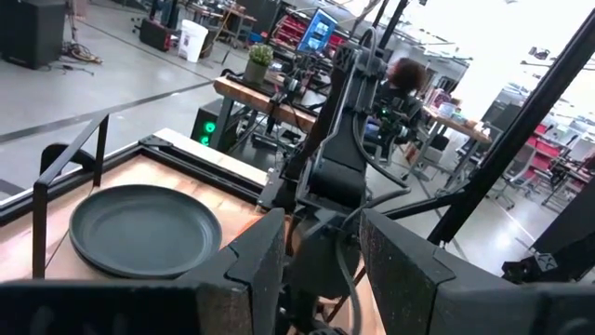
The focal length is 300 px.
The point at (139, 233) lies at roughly 0.42 m from the camera.
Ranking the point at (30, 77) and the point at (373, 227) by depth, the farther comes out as the point at (30, 77).
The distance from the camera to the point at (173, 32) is 4.95 m.
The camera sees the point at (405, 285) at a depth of 0.07 m.
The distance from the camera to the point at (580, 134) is 4.60 m.
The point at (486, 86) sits 4.35 m from the camera.
